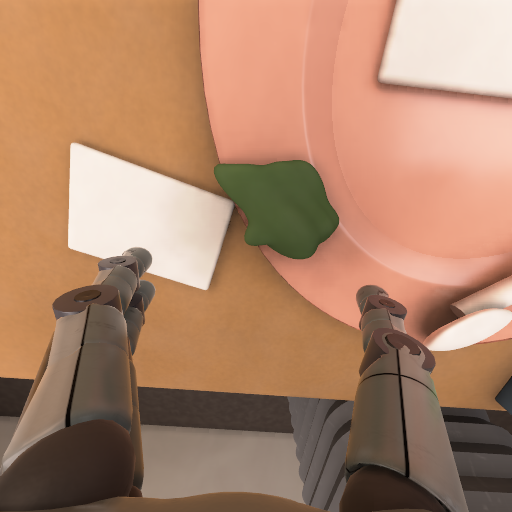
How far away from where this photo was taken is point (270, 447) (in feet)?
4.43

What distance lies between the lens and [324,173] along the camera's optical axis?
14.4cm

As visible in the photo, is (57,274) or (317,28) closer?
(317,28)

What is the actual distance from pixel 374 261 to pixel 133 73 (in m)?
0.23

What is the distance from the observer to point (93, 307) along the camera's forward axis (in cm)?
6.0

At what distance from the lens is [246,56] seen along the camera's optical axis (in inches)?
4.55

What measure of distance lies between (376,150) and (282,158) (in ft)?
0.24

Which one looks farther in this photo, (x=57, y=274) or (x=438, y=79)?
(x=57, y=274)

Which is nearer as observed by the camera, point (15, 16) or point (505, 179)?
point (15, 16)

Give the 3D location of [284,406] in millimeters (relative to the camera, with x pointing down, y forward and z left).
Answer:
(1043, 1335, -197)

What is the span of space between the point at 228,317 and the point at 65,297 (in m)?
0.15

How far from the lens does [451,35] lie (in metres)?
0.12

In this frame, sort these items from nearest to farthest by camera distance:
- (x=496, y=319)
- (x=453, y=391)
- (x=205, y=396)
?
(x=496, y=319) < (x=453, y=391) < (x=205, y=396)

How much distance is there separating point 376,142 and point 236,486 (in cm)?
180.4

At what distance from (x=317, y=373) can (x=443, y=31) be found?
0.30m

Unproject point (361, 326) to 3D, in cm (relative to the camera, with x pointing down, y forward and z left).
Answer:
(3.7, 10.0, -5.5)

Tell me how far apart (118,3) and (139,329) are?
0.657 ft

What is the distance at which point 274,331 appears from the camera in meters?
0.21

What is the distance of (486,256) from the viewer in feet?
0.57

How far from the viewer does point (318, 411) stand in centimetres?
40.5

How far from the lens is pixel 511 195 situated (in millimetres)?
157

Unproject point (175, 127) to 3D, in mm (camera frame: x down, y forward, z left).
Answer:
(-97, 145, 61)

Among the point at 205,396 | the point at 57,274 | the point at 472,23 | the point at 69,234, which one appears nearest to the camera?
the point at 472,23
